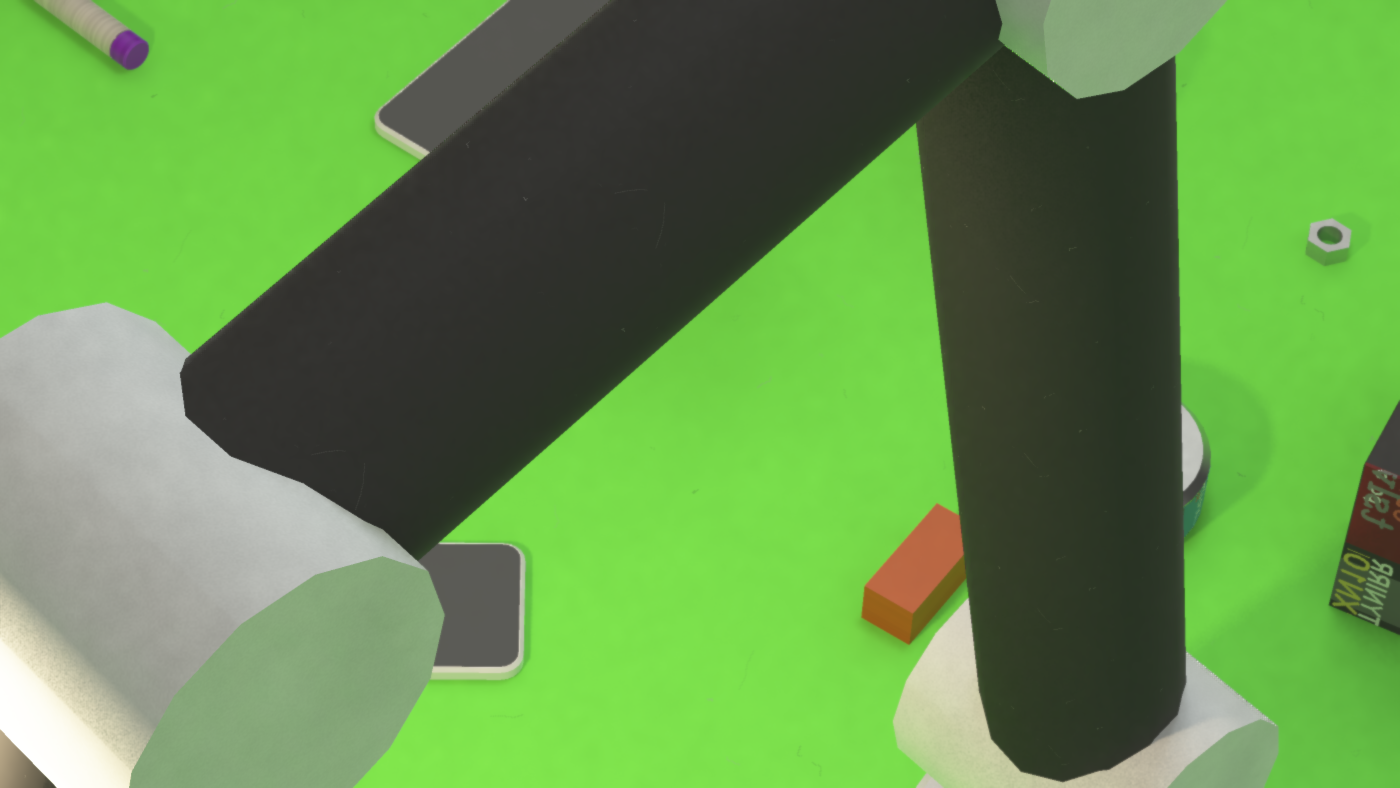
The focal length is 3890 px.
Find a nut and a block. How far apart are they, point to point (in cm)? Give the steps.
Nut: at (1328, 234), depth ≈ 184.3 cm
Block: at (917, 577), depth ≈ 167.9 cm
Offset across the image ≈ 25.6 cm
Depth offset = 184.3 − 167.9 = 16.4 cm
Total distance = √(offset across the image² + depth offset²) = √(25.6² + 16.4²) = 30.4 cm
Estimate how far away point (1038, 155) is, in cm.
113.1
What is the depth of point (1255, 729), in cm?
147.9
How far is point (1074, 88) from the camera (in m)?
1.056
